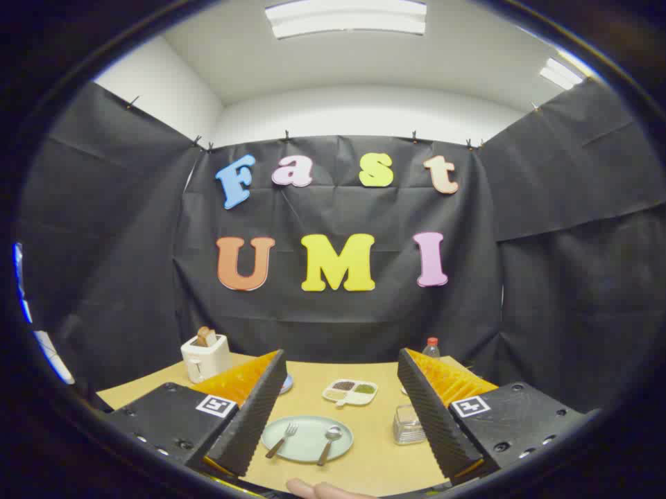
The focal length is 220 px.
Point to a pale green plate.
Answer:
(306,450)

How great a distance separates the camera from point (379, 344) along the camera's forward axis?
987 mm

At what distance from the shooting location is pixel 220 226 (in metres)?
1.098

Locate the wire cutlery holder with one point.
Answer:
(408, 425)

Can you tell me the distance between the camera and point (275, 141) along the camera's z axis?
1196 millimetres

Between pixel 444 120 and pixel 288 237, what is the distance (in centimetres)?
143.4

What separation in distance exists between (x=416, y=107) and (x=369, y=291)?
4.994 ft

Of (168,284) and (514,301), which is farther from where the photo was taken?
(168,284)

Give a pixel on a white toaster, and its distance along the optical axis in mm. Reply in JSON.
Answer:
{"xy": [205, 357], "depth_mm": 509}

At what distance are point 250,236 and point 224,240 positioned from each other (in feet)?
0.500

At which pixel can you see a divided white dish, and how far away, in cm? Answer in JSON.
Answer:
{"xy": [351, 392], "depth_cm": 54.9}

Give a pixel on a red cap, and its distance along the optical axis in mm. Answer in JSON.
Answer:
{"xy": [432, 341], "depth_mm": 550}

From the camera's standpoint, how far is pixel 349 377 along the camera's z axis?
68.6 centimetres

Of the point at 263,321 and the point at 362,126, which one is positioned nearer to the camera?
the point at 263,321

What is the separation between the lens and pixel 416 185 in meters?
1.129

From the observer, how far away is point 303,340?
993mm

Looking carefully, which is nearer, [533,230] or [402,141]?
[533,230]

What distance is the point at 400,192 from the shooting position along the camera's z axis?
1135mm

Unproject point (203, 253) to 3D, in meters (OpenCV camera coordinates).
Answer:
(-0.687, 0.018, 1.041)

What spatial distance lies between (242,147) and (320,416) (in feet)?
5.083

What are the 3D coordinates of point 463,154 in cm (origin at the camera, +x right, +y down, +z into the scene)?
(81.2, -70.3, 111.5)

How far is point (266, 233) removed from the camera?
1.101 m
